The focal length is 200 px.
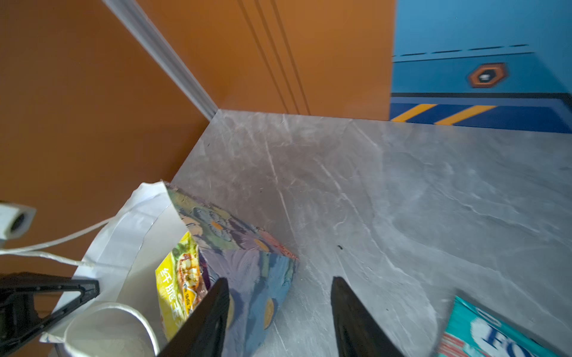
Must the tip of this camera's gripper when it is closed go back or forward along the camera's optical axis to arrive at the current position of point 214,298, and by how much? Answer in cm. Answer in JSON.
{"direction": "back", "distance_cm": 1.7}

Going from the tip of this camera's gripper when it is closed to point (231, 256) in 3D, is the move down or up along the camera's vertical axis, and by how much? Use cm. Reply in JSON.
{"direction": "down", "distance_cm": 2.8}

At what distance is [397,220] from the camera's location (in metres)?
0.365

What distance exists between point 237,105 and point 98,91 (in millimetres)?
371

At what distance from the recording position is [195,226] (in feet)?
0.662

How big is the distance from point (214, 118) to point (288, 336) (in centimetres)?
67.8

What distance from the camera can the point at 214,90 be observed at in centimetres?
69.3

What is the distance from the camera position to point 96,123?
52.6 cm

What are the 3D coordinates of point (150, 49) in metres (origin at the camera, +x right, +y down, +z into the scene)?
(-0.377, -0.340, 0.588)

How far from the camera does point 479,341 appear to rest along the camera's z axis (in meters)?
0.246

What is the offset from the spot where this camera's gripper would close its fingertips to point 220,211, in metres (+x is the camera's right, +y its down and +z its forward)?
(-0.088, 0.004, 0.205)

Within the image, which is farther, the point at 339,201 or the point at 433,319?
the point at 339,201

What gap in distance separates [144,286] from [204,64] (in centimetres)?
55.3

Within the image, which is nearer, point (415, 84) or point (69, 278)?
point (69, 278)

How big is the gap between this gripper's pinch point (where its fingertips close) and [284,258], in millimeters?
243

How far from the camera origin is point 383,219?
0.375m

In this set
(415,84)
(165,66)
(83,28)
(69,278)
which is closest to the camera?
(69,278)

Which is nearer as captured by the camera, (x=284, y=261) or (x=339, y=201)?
(x=284, y=261)

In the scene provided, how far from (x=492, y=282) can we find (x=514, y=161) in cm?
19.9

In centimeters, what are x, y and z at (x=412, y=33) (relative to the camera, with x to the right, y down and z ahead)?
(20.9, -20.6, 31.4)

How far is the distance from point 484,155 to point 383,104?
19.7cm

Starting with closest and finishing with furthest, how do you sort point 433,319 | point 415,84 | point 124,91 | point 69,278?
point 69,278 < point 433,319 < point 415,84 < point 124,91

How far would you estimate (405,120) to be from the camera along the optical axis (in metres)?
0.450

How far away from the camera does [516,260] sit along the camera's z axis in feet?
0.934

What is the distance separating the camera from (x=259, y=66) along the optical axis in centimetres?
51.1

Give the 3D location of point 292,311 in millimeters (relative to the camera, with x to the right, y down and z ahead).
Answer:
(23, 232, 358)

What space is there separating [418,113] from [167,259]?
510 millimetres
